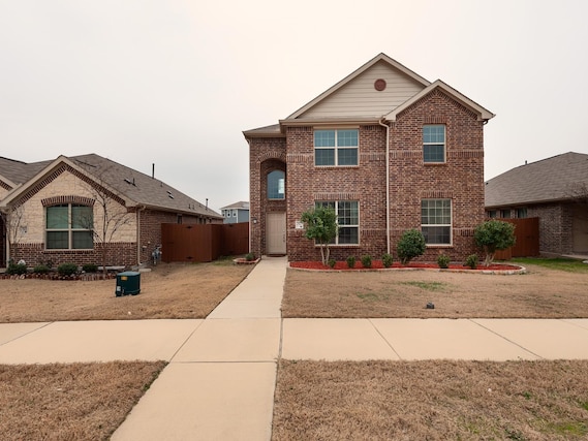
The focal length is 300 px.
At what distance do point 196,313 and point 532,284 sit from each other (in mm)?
9729

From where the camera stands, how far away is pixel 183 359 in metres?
4.18

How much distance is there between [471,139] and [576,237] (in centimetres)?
962

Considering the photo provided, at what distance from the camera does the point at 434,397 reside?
10.7ft

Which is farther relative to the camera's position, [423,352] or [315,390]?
[423,352]

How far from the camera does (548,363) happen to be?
4080mm

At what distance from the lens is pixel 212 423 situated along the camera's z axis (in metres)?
2.84

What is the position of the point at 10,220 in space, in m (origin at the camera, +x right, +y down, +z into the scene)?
(-12.68, 0.00, 13.42)

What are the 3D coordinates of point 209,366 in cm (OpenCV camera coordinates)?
(-112, 193, 401)

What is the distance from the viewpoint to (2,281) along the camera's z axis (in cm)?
1146

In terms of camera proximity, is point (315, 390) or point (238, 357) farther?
point (238, 357)

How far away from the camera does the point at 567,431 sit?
9.11 ft

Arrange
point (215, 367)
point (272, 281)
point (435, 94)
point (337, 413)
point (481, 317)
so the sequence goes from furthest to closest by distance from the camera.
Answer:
point (435, 94) → point (272, 281) → point (481, 317) → point (215, 367) → point (337, 413)

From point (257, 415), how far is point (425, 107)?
1432 cm

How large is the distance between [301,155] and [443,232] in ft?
24.3

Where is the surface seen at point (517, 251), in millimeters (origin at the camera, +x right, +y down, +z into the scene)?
(13046, 1809, 17968)

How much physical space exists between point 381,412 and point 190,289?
6941mm

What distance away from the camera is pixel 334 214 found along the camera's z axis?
41.6ft

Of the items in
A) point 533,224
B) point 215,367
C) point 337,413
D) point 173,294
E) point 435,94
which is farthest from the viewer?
point 533,224

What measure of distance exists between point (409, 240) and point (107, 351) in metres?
11.1

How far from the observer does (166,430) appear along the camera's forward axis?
9.08 feet

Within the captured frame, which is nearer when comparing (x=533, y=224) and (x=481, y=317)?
(x=481, y=317)

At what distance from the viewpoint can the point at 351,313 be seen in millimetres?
6226
